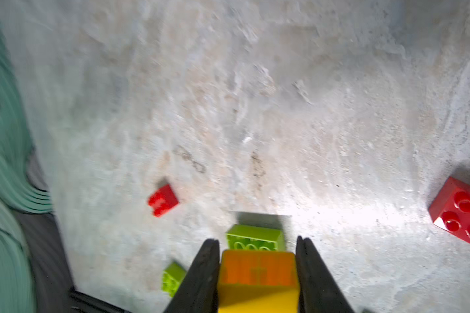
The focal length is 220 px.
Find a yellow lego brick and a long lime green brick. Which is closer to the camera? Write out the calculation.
Yellow lego brick: pixel (258, 284), depth ≈ 8.1 cm
Long lime green brick: pixel (244, 237), depth ≈ 23.7 cm
Comparison: 8.1 < 23.7
Answer: yellow lego brick
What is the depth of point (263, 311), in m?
0.080
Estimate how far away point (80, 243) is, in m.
0.460
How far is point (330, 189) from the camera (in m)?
0.210
